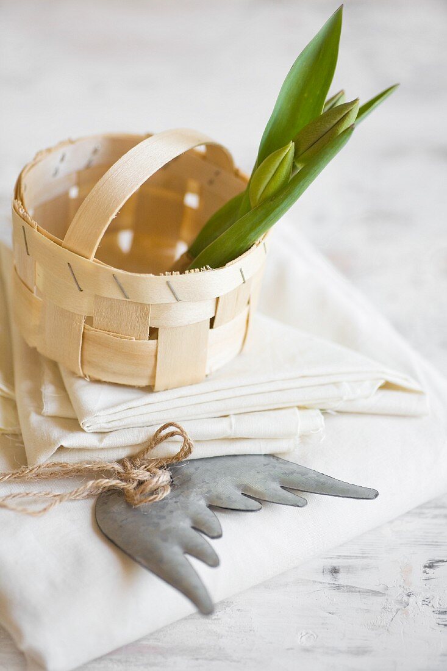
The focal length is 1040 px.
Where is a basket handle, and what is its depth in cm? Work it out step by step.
Pixel: (125, 186)
Opposite edges: (62, 246), (186, 128)
Apparent size = sqrt((186 - 62)**2 + (246 - 128)**2) = 171 px
Real size ~ 7.6 cm
Depth = focal length * real size / apparent size = 1040 * 7.6 / 171 = 46.2 cm
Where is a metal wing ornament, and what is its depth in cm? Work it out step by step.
Pixel: (194, 515)
Opposite edges: (116, 543), (374, 489)
Apparent size = sqrt((374 - 116)**2 + (543 - 489)**2) = 264 px
Real size ~ 11.7 cm
Depth = focal length * real size / apparent size = 1040 * 11.7 / 264 = 46.1 cm
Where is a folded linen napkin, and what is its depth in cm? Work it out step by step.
Pixel: (254, 385)
Opposite edges: (45, 396), (415, 382)
Apparent size = sqrt((415 - 45)**2 + (396 - 382)**2) = 370 px
Real size ~ 18.1 cm
Depth = focal length * real size / apparent size = 1040 * 18.1 / 370 = 50.9 cm
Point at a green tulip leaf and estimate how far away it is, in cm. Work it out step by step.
Pixel: (267, 210)
Opposite edges: (191, 268), (353, 129)
Apparent size = sqrt((353 - 191)**2 + (268 - 129)**2) = 213 px
Real size ~ 9.7 cm
Depth = focal length * real size / apparent size = 1040 * 9.7 / 213 = 47.4 cm
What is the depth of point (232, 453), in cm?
49.2
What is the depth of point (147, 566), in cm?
43.3
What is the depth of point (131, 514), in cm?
45.8
